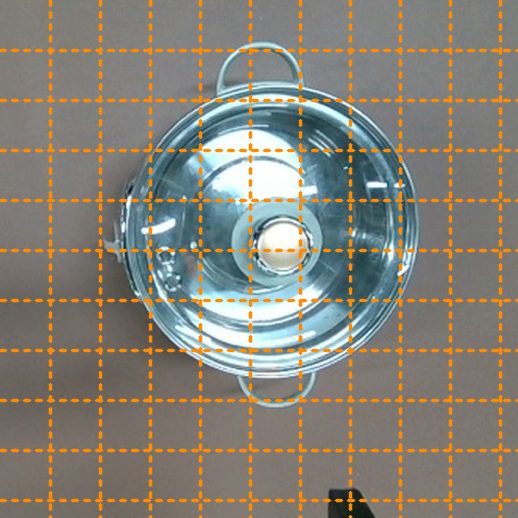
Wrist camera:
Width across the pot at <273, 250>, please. The breadth of the pot at <273, 250> is about 240 mm.
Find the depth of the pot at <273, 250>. Measured from the camera, the pot at <273, 250> is 444 mm away.
